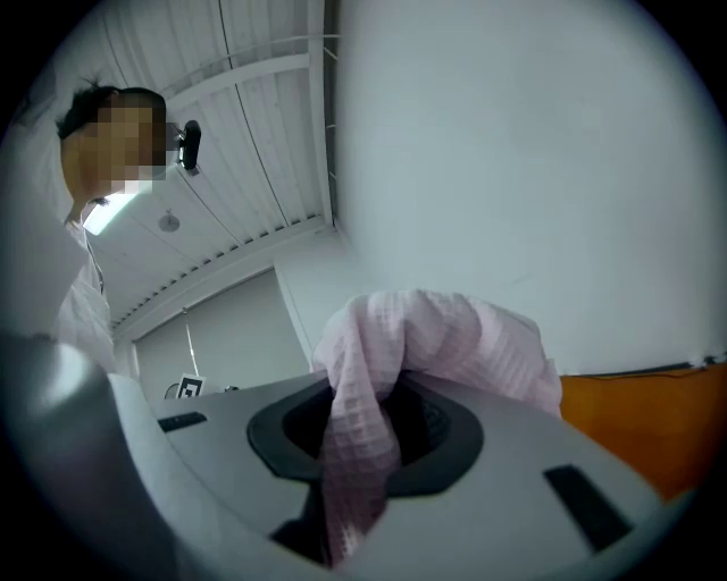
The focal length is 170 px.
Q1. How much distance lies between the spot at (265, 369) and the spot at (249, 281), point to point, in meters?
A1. About 1.096 meters, straight-line.

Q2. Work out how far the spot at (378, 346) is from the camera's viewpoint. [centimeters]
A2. 8.9 centimeters from the camera.

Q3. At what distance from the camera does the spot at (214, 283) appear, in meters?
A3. Roughly 1.866 meters from the viewpoint.

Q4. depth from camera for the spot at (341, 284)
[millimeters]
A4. I'd estimate 1926 millimeters.

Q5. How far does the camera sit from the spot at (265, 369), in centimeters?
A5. Depth: 161.5 centimeters.

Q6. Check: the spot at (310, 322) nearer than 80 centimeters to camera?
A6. Nope.

